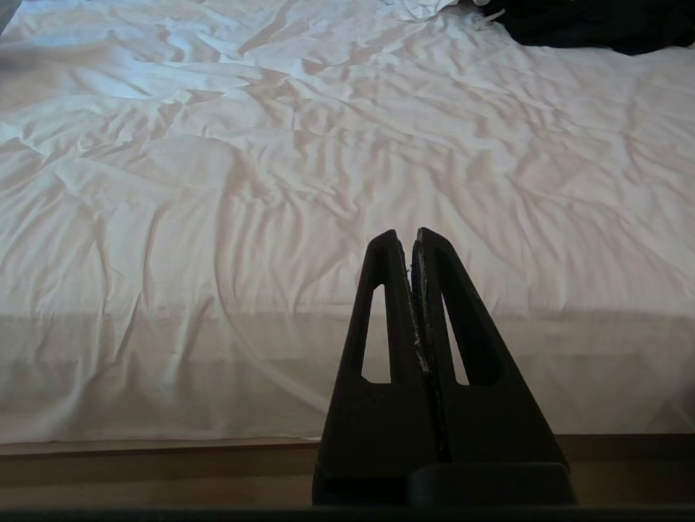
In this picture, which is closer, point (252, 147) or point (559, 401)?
point (559, 401)

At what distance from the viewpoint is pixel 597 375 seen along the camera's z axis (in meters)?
0.501

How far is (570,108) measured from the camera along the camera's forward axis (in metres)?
0.697

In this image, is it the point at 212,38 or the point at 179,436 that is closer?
the point at 179,436

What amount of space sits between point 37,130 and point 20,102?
0.392 ft

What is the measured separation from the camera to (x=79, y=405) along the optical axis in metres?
0.561

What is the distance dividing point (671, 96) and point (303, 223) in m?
0.633

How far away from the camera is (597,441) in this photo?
22.35 inches

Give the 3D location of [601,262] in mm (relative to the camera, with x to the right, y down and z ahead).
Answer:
(272, 1, 480)

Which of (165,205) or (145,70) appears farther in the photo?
(145,70)

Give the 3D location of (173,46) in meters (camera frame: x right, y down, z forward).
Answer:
(-0.355, -0.440, 0.985)

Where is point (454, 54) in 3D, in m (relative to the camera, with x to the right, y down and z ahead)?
(0.207, -0.397, 0.887)

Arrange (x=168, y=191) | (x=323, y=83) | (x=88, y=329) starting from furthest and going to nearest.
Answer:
(x=323, y=83), (x=168, y=191), (x=88, y=329)

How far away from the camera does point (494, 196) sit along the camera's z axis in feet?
1.803

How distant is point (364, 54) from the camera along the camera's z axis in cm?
90.2

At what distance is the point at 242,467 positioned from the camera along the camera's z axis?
2.040 feet

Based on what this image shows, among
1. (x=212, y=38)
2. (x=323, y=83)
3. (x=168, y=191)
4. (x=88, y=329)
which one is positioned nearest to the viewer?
(x=88, y=329)

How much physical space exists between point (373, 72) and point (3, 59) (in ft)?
2.383

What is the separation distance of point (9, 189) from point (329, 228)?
42.1 cm

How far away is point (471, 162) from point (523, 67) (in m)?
0.360

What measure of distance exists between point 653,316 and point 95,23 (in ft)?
4.131

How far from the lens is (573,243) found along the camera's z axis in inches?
19.43

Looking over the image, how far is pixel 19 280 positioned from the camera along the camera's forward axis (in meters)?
0.520
